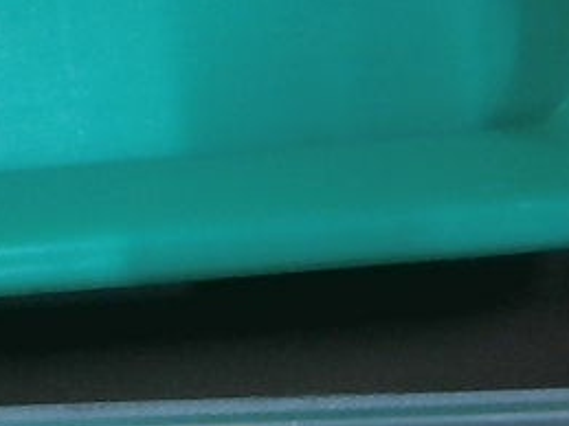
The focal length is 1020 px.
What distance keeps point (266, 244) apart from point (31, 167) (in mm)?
54

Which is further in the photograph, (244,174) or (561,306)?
(561,306)

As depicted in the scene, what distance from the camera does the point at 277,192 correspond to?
204 mm

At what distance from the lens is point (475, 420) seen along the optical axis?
172mm

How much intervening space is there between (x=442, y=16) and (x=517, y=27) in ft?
0.050

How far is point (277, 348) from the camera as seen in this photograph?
227 mm

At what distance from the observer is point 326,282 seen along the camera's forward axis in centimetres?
22.5

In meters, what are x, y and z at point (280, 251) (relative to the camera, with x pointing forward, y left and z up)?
(0.196, 0.001, -0.007)

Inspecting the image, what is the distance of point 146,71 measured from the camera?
0.686 ft

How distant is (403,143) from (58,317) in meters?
0.083

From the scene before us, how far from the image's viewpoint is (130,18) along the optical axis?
20.6cm

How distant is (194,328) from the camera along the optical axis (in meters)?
0.224

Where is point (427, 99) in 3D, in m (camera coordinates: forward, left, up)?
(0.216, -0.029, 0.023)

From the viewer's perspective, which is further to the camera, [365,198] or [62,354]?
[62,354]

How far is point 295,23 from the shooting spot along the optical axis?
210mm

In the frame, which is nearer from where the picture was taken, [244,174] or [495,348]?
[244,174]

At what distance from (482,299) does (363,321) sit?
0.026 m

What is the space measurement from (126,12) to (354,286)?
3.01 inches

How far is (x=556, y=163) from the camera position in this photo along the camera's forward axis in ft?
0.683

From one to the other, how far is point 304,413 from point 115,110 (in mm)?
76

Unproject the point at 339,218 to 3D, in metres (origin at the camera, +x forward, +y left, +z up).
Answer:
(0.198, -0.010, -0.001)
